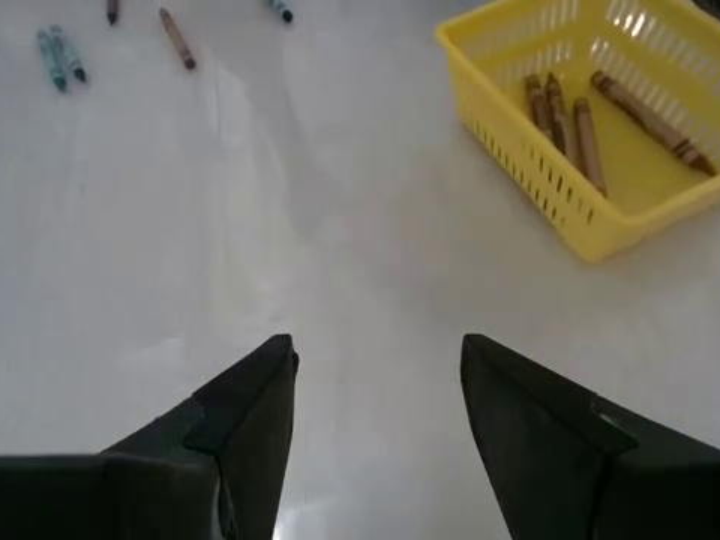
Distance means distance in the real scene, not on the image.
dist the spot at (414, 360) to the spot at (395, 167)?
123 mm
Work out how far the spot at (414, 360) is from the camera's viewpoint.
227 mm
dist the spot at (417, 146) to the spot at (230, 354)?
167 mm
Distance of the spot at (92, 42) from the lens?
402 mm
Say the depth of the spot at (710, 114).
254 mm
